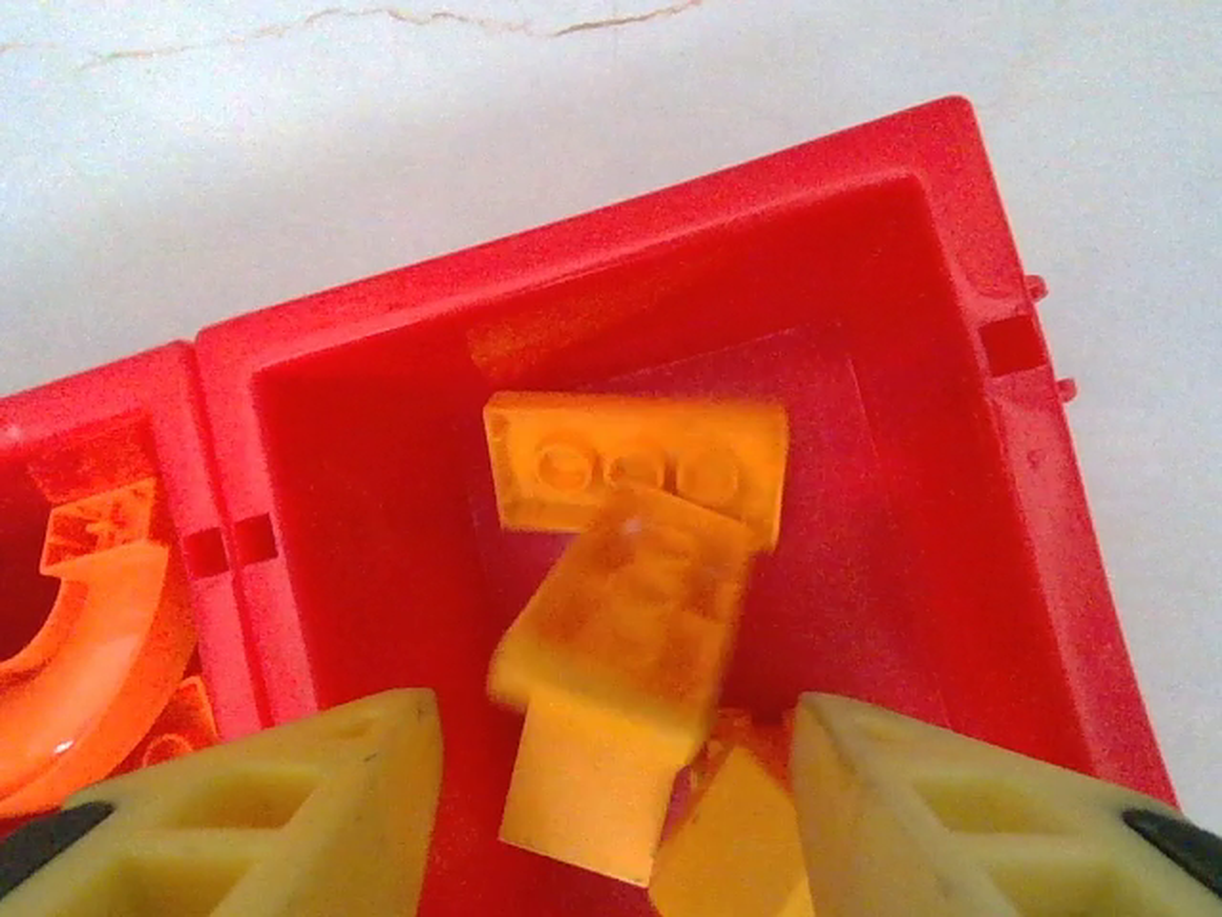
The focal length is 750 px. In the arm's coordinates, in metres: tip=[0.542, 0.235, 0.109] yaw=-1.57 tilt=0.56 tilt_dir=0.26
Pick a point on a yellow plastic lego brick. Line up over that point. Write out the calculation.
Yellow plastic lego brick: at (562, 449)
Where the gripper would land: (651, 666)
Offset right in the picture ≈ -0.020 m
Offset up in the picture ≈ 0.039 m
Picture right, in the arm's axes = (cos(yaw), sin(yaw)) = (cos(-1.57), sin(-1.57)) = (0.001, -1.000)
Picture up, in the arm's axes = (-sin(yaw), cos(yaw)) = (1.000, 0.001)
Move = offset right × picture right + offset up × picture up = -0.020 × (0.001, -1.000) + 0.039 × (1.000, 0.001) = (0.039, 0.020) m
Target = tip + move = (0.542, 0.235) + (0.039, 0.020) = (0.581, 0.255) m
Length of the move = √(0.039² + 0.020²) = 0.044 m
Lined up before the move (within 0.02 m)? 0.044 ≥ 0.02, so no
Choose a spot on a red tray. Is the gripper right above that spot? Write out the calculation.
Red tray: at (837, 277)
Where the gripper would land: (651, 666)
Offset right in the picture ≈ 0.034 m
Offset up in the picture ≈ 0.071 m
Picture right, in the arm's axes = (cos(yaw), sin(yaw)) = (cos(-1.57), sin(-1.57)) = (0.001, -1.000)
Picture up, in the arm's axes = (-sin(yaw), cos(yaw)) = (1.000, 0.001)
Move = offset right × picture right + offset up × picture up = 0.034 × (0.001, -1.000) + 0.071 × (1.000, 0.001) = (0.071, -0.034) m
Target = tip + move = (0.542, 0.235) + (0.071, -0.034) = (0.613, 0.201) m
Length of the move = √(0.071² + (-0.034)²) = 0.079 m
Lined up (within 0.02 m)? 0.079 ≥ 0.02, so no
